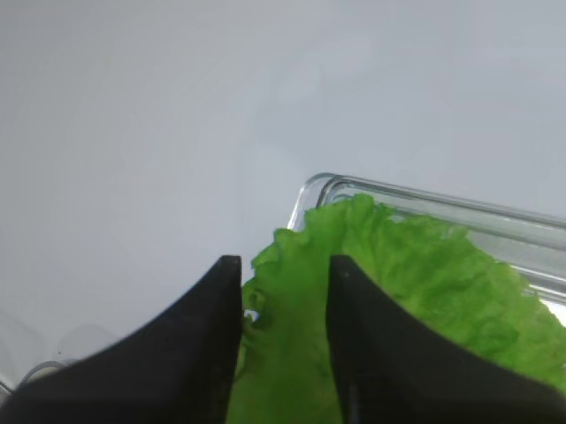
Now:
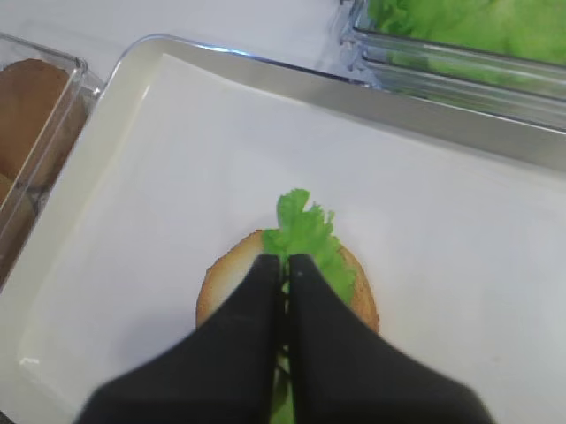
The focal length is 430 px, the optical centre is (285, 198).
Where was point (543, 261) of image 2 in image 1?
out of view
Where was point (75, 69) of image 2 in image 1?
out of view
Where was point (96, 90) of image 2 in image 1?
out of view
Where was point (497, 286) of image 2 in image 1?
out of view
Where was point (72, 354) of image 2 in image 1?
out of view
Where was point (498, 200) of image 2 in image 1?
out of view
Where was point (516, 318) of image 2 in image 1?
out of view
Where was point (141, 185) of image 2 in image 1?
out of view
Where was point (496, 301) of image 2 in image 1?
out of view
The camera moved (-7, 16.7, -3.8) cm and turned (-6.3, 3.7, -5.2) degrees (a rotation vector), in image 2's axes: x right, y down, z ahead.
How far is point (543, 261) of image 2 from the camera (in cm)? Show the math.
Match in image 1: out of view, so can't triangulate
Depth ≈ 20.2 cm
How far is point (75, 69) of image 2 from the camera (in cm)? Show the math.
Match in image 1: out of view, so can't triangulate
Depth ≈ 28.0 cm
